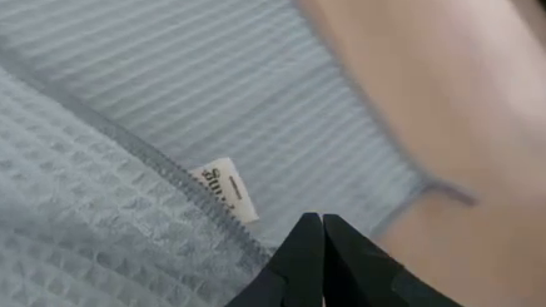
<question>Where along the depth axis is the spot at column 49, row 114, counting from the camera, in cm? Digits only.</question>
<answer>17.1</answer>
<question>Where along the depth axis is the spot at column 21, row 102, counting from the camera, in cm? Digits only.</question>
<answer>17.0</answer>
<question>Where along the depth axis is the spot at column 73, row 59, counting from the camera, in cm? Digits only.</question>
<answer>19.1</answer>
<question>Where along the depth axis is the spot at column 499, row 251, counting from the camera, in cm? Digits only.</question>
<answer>24.2</answer>
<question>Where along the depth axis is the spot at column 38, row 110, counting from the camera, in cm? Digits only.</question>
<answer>17.0</answer>
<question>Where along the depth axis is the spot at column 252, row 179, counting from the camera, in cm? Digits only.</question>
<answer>20.2</answer>
